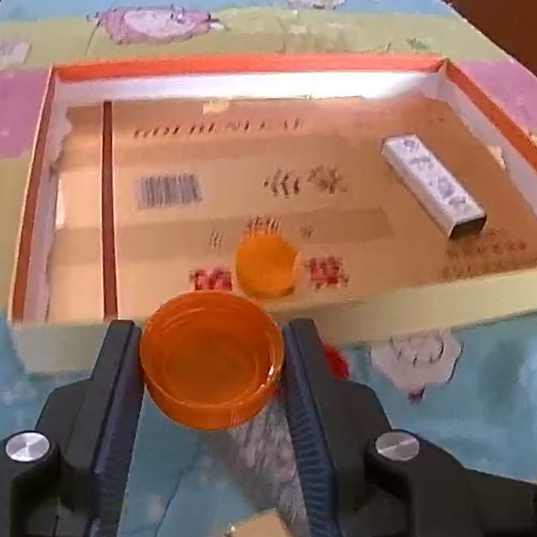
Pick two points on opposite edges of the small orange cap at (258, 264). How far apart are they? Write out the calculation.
True span ≈ 3.1 cm
Endpoints: (233, 264), (300, 264)
Span in pixels = 300 − 233 = 67 px
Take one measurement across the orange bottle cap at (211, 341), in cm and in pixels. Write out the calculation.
True span ≈ 3.0 cm
Endpoints: (211, 290), (211, 431)
Span in pixels = 431 − 290 = 141 px
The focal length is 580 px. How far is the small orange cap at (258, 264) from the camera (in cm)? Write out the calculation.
Distance = focal length × true span / span in pixels = 580 × 3.1 / 67 = 26.8 cm
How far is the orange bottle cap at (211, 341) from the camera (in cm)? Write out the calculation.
Distance = focal length × true span / span in pixels = 580 × 3.0 / 141 = 12.3 cm
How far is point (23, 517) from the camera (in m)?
0.07
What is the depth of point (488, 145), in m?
0.37
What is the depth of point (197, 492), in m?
0.19
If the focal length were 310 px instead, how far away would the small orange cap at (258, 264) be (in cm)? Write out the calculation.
Distance = focal length × true span / span in pixels = 310 × 3.1 / 67 = 14.3 cm
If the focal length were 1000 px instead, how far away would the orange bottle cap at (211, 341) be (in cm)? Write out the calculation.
Distance = focal length × true span / span in pixels = 1000 × 3.0 / 141 = 21.3 cm
